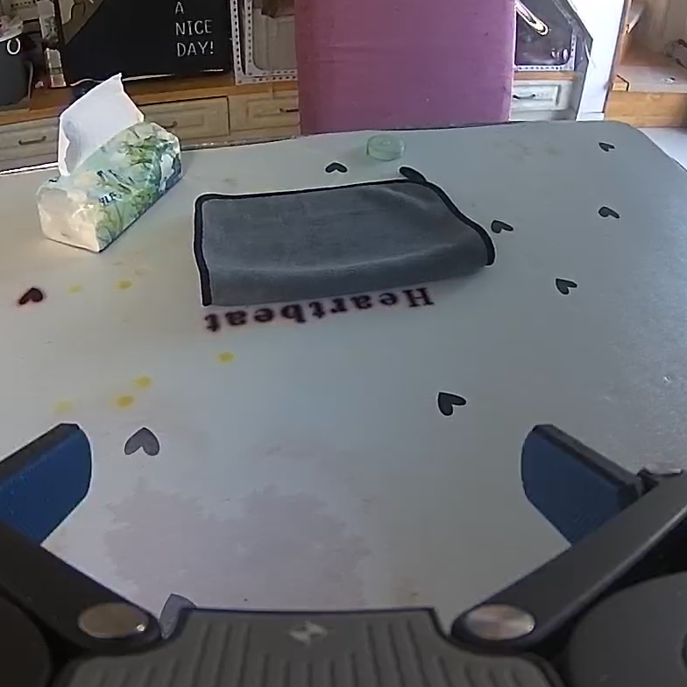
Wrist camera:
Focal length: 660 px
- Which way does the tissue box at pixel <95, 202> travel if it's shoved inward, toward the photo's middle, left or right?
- right
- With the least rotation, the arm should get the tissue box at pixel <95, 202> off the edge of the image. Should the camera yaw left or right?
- right
